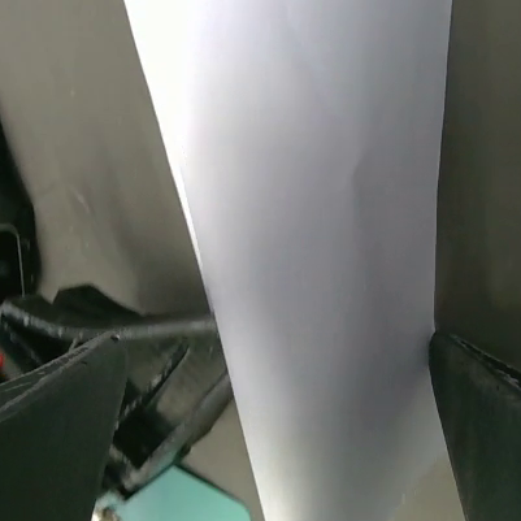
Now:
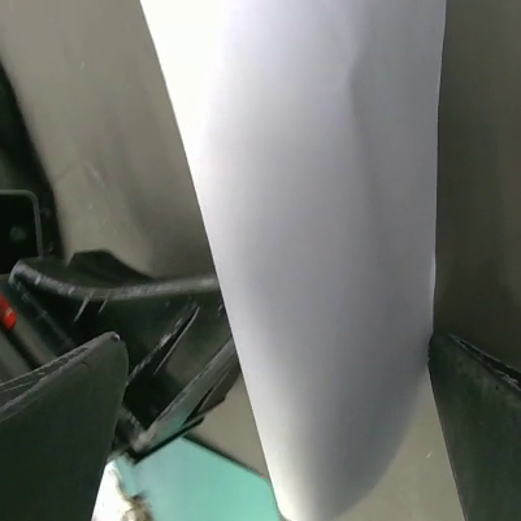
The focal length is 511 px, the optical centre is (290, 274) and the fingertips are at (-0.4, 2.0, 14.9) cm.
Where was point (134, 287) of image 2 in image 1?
[124, 328]
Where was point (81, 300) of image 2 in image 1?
[70, 341]
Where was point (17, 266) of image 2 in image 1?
[4, 307]
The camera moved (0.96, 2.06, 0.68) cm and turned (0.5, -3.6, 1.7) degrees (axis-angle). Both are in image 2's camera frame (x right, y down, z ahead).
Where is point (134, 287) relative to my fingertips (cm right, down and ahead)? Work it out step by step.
Match in image 1: (124, 328)
Lens distortion: small
Without the rotation = (124, 328) rotated by (-0.5, 3.6, -1.7) degrees = (160, 336)
Disparity in y = 336 − 287 = 49 px
Pixels from centre = 336 − 274 = 62 px
Depth = (focal length × move down − pixels from centre × move ahead) / disparity = (511 × 2.06 − 62 × 0.68) / 49 = (1052.66 − 42.16) / 49 = 1010.5 / 49 = 20.6 cm
Right of the camera = (x − centre x) × depth / focal length = (134 − 290) × 20.6 / 511 = -6.3 cm
Down from the camera = (y − centre y) × depth / focal length = (287 − 274) × 20.6 / 511 = 0.5 cm
Offset = (right, down, depth) − fingertips = (-6.3, 0.5, 20.6) − (-0.4, 2.0, 14.9) = (-5.9, -1.5, 5.7) cm
Is that point where the fingertips would close? no
